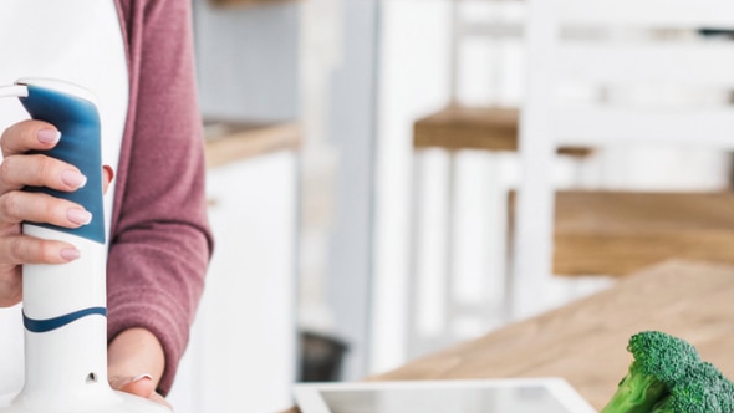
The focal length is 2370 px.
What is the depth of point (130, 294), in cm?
170.9
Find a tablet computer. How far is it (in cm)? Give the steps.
Position in the image: (439, 412)
Endpoints: (302, 412), (592, 408)
Size in the image = sqrt((592 - 302)**2 + (412 - 408)**2) = 290 px
True size ~ 21.9 cm
Distance = focal length * true size / size in the image = 2370 * 21.9 / 290 = 179.0 cm
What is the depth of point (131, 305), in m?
1.687
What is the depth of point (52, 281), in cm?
138.3
